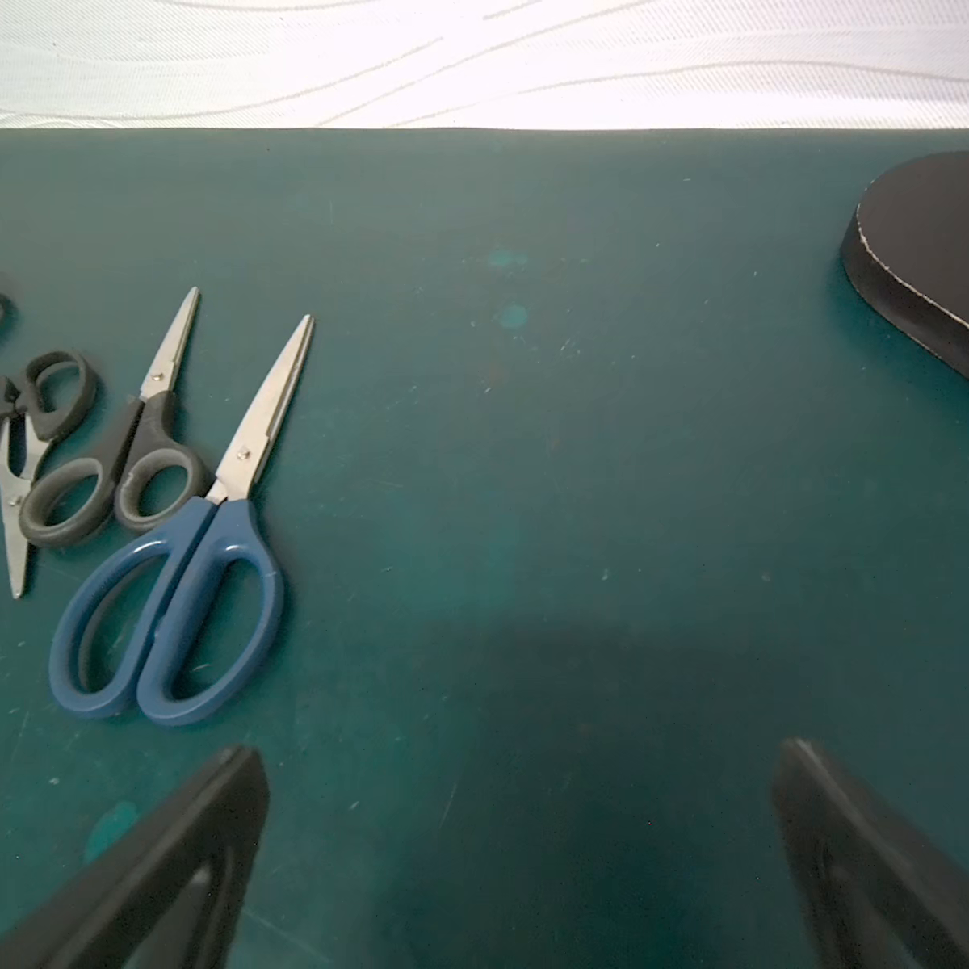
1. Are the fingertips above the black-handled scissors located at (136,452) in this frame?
No.
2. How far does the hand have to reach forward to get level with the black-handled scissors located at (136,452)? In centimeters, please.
Close to 13.6 cm.
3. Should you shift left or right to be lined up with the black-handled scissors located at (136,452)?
Left, as far as I can tell.
